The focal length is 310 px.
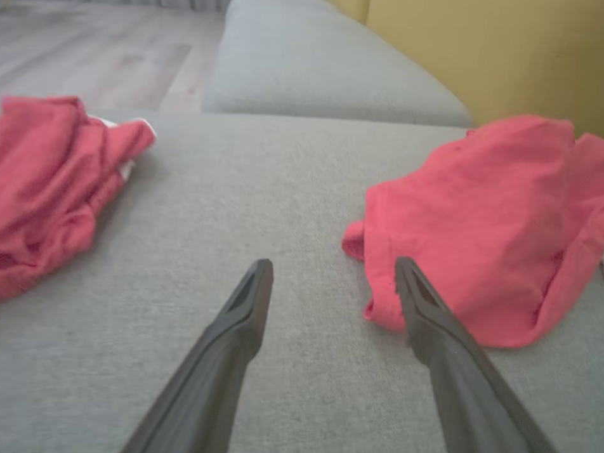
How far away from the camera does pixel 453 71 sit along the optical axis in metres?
0.769

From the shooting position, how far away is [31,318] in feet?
0.569

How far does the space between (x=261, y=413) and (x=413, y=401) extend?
0.079 metres

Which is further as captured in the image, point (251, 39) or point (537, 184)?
point (251, 39)

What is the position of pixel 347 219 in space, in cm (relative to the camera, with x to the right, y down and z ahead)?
(3.7, -0.6, 24.6)

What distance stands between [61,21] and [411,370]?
10.395 feet

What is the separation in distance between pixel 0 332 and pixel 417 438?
22.3 cm

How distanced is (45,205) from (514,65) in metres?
0.764

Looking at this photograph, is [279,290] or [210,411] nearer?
[210,411]

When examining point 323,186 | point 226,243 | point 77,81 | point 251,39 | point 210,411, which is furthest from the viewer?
point 77,81

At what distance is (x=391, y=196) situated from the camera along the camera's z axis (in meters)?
0.219

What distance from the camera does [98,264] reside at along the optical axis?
0.658 feet

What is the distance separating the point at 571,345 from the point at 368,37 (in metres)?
1.061

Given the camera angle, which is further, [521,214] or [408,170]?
[408,170]

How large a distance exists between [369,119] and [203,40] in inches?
84.18

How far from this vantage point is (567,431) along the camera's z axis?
0.477 feet

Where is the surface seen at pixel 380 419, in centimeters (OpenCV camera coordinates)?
(4.0, 9.8, 14.8)

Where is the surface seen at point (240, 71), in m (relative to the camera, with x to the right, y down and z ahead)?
(-0.118, -0.299, 0.621)

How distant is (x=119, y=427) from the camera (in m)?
0.141

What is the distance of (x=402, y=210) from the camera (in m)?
0.206

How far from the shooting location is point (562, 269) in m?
0.185

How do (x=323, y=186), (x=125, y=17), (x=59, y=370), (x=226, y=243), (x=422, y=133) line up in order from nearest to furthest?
1. (x=59, y=370)
2. (x=226, y=243)
3. (x=323, y=186)
4. (x=422, y=133)
5. (x=125, y=17)

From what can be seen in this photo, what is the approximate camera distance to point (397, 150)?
345 millimetres
